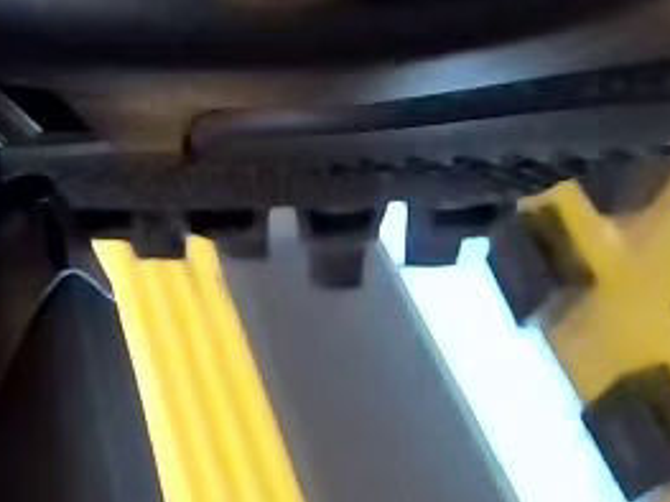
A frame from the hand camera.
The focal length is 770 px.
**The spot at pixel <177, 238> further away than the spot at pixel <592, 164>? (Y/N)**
Y.

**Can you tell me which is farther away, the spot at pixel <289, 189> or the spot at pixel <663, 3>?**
The spot at pixel <289, 189>.

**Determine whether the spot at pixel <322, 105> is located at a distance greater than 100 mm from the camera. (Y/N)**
N.

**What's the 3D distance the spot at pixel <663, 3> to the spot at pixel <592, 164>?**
18 mm.

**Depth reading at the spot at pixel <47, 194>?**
70 mm.

